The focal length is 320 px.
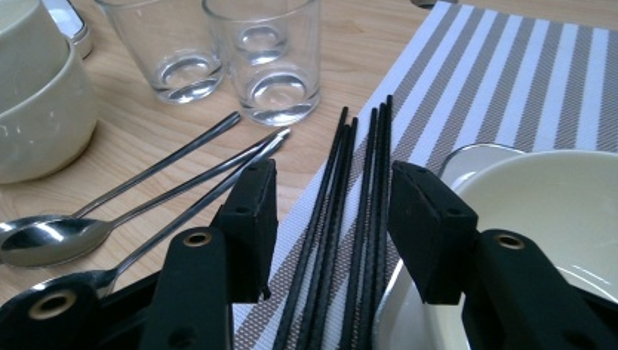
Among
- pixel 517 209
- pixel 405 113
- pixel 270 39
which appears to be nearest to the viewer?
pixel 517 209

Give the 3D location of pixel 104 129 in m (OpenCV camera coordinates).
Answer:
(-0.167, -0.037, 0.261)

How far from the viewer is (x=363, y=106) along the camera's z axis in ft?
0.819

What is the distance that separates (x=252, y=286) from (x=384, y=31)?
301mm

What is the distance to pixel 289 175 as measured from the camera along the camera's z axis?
215 mm

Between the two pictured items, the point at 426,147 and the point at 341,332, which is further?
the point at 426,147

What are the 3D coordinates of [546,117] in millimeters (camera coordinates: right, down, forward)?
(167, -40, 226)

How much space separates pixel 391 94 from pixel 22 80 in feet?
0.784

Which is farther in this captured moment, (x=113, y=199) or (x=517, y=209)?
(x=113, y=199)

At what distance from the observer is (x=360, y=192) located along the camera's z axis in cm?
20.0

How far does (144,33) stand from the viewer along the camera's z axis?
0.721 feet

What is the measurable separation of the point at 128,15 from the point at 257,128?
111 millimetres

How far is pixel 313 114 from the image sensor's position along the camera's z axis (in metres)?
0.249

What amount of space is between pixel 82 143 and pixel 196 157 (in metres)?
0.086

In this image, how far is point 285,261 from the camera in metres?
0.179

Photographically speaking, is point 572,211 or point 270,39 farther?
point 270,39

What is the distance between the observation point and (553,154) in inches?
4.80

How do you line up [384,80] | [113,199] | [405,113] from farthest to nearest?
[384,80], [405,113], [113,199]

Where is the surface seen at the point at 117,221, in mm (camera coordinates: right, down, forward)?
(-122, 30, 203)

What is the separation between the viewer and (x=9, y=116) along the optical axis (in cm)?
17.8

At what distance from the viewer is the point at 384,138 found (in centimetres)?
22.3

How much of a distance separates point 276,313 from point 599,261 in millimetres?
149

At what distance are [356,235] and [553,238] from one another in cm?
9.1
